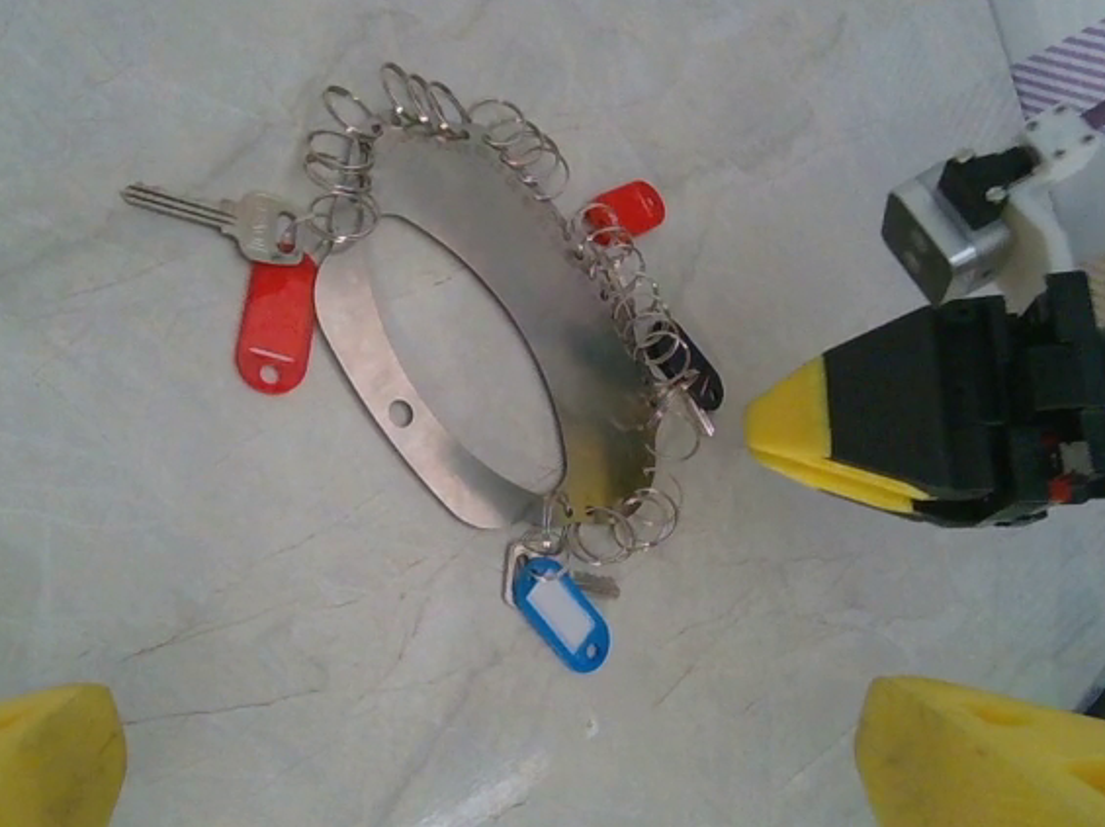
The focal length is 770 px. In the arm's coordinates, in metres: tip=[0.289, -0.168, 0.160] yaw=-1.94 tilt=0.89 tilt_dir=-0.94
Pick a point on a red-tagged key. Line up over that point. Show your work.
Red-tagged key: at (278, 321)
Spot straight below the gripper: (197, 673)
Offset right in the picture ≈ 0.014 m
Offset up in the picture ≈ 0.103 m
Picture right, in the arm's axes = (cos(yaw), sin(yaw)) = (cos(-1.94), sin(-1.94)) = (-0.361, -0.933)
Picture up, in the arm's axes = (-sin(yaw), cos(yaw)) = (0.933, -0.361)
Move = offset right × picture right + offset up × picture up = 0.014 × (-0.361, -0.933) + 0.103 × (0.933, -0.361) = (0.091, -0.050) m
Goal = tip + move = (0.289, -0.168) + (0.091, -0.050) = (0.380, -0.218) m
Distance to move = √(0.091² + (-0.050)²) = 0.104 m
Lined up to begin with (within 0.02 m)? 0.104 ≥ 0.02, so no
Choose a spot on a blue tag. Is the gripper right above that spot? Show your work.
Blue tag: at (552, 603)
Spot straight below the gripper: (197, 673)
Offset right in the picture ≈ 0.120 m
Offset up in the picture ≈ 0.021 m
Picture right, in the arm's axes = (cos(yaw), sin(yaw)) = (cos(-1.94), sin(-1.94)) = (-0.361, -0.933)
Picture up, in the arm's axes = (-sin(yaw), cos(yaw)) = (0.933, -0.361)
Move = offset right × picture right + offset up × picture up = 0.120 × (-0.361, -0.933) + 0.021 × (0.933, -0.361) = (-0.024, -0.120) m
Goal = tip + move = (0.289, -0.168) + (-0.024, -0.120) = (0.265, -0.288) m
Distance to move = √((-0.024)² + (-0.120)²) = 0.122 m
Lined up (within 0.02 m)? 0.122 ≥ 0.02, so no
